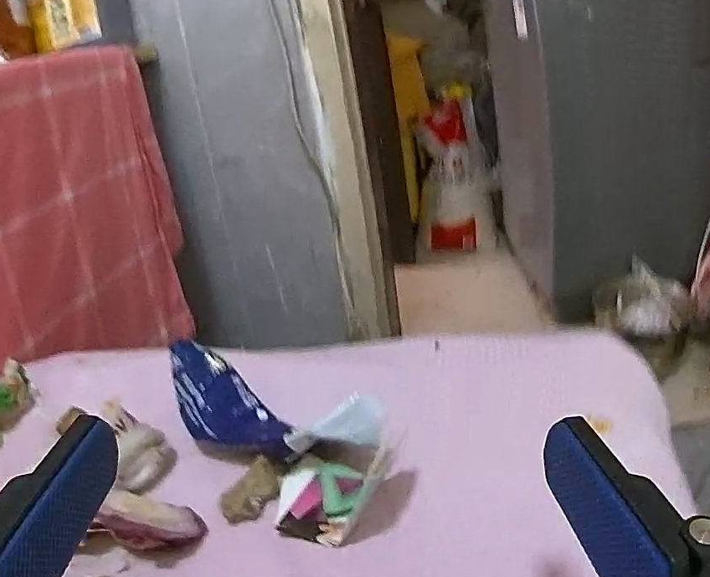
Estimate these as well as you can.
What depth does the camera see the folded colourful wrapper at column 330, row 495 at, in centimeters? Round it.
Roughly 19 cm
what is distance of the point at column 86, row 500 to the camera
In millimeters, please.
Roughly 86 mm
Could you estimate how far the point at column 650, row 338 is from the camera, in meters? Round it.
Roughly 0.88 m
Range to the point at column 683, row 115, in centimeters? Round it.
Roughly 89 cm
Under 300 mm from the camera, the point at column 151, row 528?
Yep
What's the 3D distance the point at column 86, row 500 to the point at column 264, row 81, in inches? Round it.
Roughly 25 in
